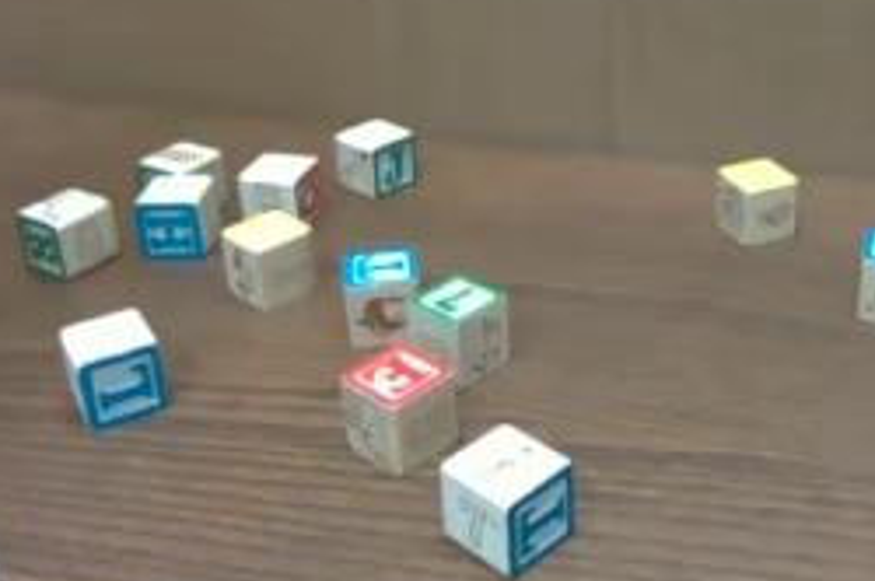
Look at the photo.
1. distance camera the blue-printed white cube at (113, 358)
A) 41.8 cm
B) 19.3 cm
A)
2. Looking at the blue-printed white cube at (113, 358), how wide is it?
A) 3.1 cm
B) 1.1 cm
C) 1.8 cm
A)
